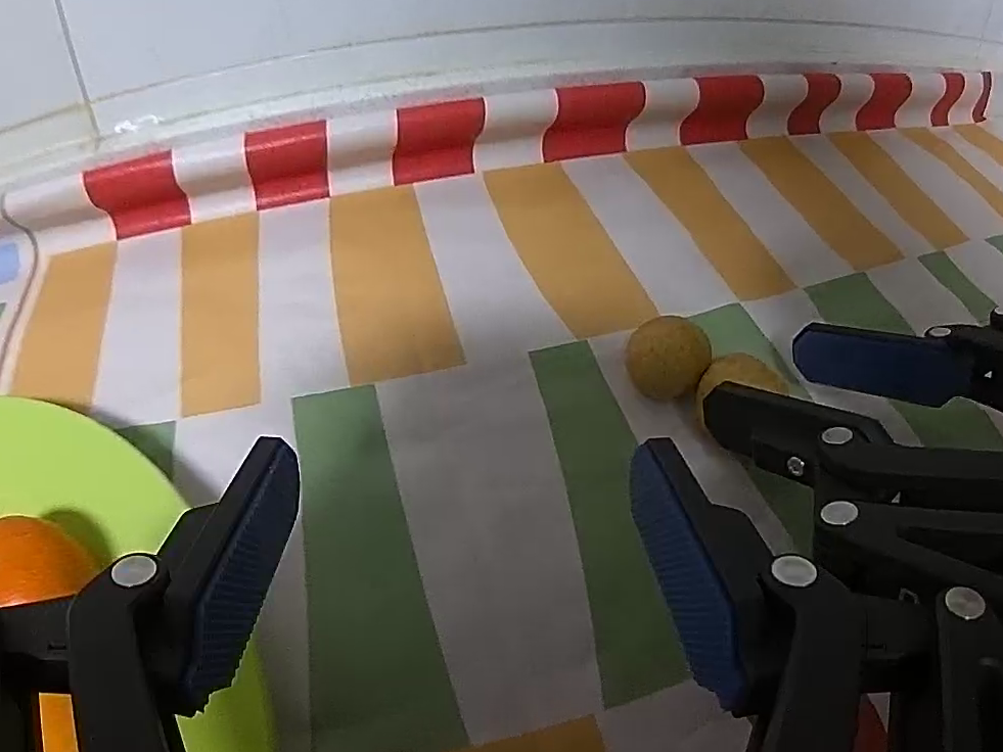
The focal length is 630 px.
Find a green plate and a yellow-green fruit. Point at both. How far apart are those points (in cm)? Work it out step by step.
Green plate: pixel (3, 457), depth ≈ 15.4 cm
Yellow-green fruit: pixel (668, 350), depth ≈ 17.9 cm
Gap across the image ≈ 20.9 cm
Depth gap = 17.9 - 15.4 = 2.5 cm
Distance = sqrt(gap across the image^2 + depth gap^2) = sqrt(20.9^2 + 2.5^2) = 21.0 cm
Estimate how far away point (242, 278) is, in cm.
23.7
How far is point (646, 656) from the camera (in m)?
0.13
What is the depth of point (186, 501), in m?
0.16
